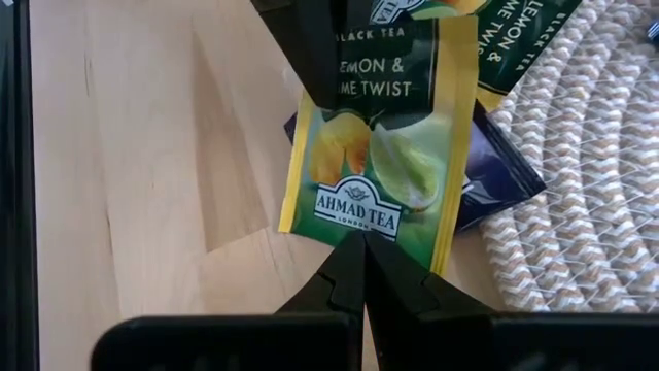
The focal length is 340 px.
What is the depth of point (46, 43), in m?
0.219
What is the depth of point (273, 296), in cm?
12.6
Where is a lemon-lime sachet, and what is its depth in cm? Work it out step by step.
Position in the image: (376, 171)
Opposite edges: (297, 118), (467, 146)
Apparent size = √((467 − 297)² + (146 − 118)²) = 172 px
True size ≈ 5.9 cm
Depth = focal length × true size / apparent size = 340 × 5.9 / 172 = 11.7 cm
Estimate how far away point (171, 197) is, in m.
0.154
